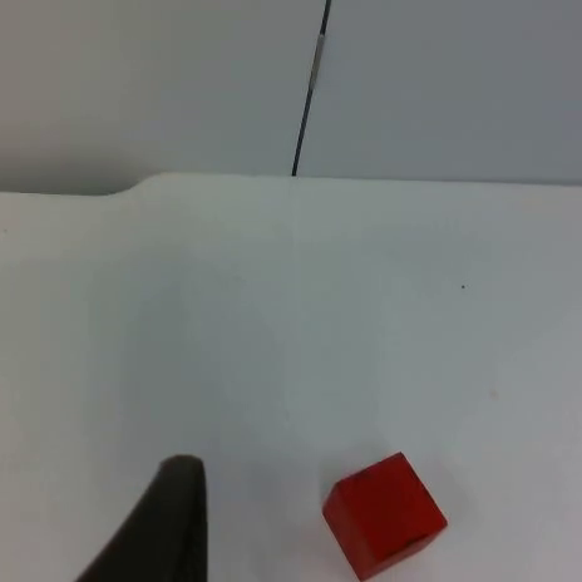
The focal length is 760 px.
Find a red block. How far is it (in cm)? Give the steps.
Location: (384, 514)
Edges: (337, 539), (425, 489)
Size in pixels = sqrt((425 - 337)^2 + (539 - 489)^2) = 101 px
Actual size: about 6.5 cm
Depth = focal length * actual size / size in pixels = 760 * 6.5 / 101 = 48.9 cm
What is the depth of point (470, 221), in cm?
65.9
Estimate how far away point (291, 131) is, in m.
0.627
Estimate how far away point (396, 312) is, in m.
0.597
